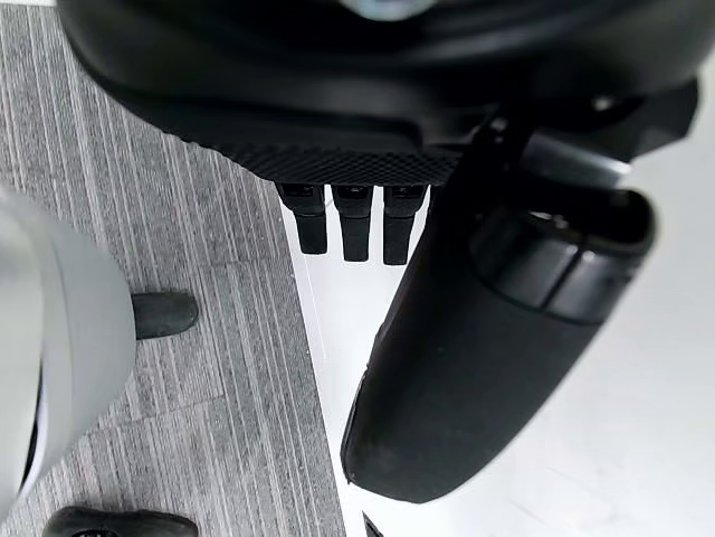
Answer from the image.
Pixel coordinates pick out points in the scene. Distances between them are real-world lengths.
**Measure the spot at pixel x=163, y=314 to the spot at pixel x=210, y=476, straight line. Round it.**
27 cm

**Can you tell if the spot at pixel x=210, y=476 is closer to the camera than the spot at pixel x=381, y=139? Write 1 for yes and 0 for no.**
0

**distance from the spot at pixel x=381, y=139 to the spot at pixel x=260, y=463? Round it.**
63 cm

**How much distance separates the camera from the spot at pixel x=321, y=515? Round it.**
59 cm

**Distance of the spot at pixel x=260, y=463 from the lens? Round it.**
56 cm

